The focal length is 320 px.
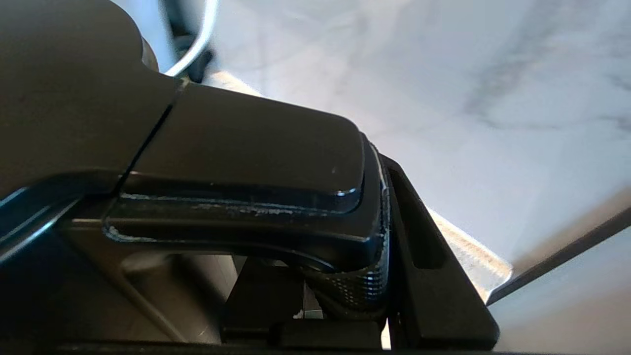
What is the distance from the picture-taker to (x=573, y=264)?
28.9cm

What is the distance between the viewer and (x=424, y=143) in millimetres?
327

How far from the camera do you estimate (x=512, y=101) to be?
24.7 cm

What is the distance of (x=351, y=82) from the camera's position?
1.144 ft

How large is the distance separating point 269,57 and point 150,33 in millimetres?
183

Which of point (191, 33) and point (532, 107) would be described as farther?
point (191, 33)

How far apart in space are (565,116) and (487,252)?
6.71 inches

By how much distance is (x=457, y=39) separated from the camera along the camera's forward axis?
9.82 inches

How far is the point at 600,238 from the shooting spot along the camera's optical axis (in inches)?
10.27

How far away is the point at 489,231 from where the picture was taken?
1.089 ft

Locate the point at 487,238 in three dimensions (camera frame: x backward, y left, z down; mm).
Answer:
(-339, -181, 63)

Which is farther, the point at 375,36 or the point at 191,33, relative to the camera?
the point at 191,33

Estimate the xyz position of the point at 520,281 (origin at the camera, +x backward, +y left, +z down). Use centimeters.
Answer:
(-33.3, -21.4, 10.7)

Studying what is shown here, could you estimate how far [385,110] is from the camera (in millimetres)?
338

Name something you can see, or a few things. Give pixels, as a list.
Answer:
- black kettle (236, 148)

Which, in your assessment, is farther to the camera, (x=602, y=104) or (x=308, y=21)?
(x=308, y=21)

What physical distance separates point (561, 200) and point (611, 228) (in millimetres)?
39

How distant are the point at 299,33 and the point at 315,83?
59mm
